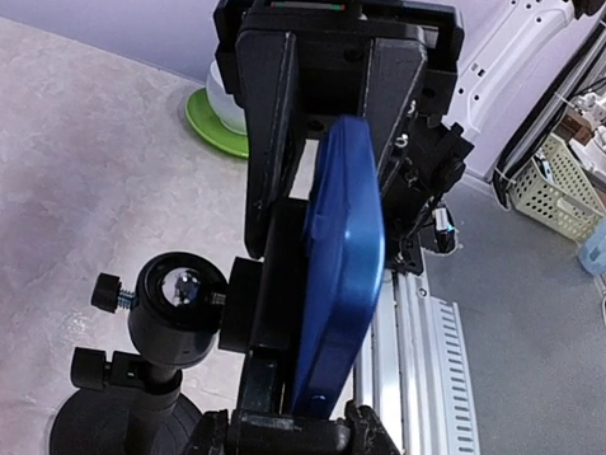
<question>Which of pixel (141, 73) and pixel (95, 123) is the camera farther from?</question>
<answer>Pixel (141, 73).</answer>
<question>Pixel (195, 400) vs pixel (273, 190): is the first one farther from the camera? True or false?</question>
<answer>True.</answer>
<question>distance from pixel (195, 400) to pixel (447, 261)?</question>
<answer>~14.4 inches.</answer>
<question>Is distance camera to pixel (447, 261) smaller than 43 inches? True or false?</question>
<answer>True.</answer>
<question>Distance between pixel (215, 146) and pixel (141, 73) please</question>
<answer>~6.8 inches.</answer>
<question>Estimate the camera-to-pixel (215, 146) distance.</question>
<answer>~20.3 inches.</answer>
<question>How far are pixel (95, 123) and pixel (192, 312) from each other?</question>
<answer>~16.2 inches.</answer>
